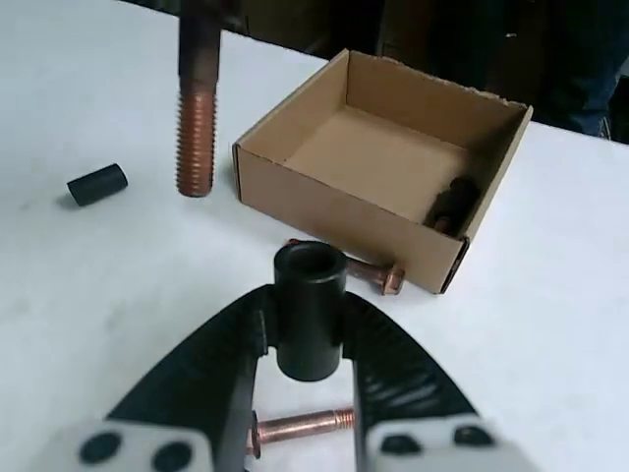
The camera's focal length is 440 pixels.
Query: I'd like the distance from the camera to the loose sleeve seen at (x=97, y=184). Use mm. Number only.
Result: 296
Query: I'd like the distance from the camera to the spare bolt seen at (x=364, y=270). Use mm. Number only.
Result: 268
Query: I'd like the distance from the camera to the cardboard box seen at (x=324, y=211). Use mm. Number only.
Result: 271
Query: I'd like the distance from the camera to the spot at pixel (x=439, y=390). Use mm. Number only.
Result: 90
